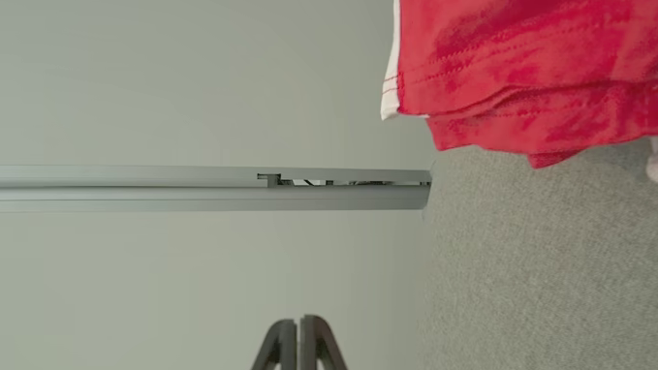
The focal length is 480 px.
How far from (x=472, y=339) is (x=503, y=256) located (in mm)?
67

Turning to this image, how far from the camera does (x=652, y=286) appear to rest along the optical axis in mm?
158

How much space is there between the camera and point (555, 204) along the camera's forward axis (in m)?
0.217

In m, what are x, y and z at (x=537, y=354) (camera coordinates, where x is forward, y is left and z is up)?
(0.217, -0.097, -0.078)

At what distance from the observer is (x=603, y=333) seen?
0.578 ft

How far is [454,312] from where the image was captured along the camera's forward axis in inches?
13.19

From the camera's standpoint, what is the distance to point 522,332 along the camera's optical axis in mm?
234

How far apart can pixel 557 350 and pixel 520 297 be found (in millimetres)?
40

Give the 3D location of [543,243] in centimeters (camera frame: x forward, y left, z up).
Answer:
(22.4, -9.7, -2.7)

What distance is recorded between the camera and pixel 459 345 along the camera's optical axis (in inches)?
12.53

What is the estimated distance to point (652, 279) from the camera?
158mm

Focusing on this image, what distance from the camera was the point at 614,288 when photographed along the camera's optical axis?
0.174 meters

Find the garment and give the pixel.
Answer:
(621, 17)
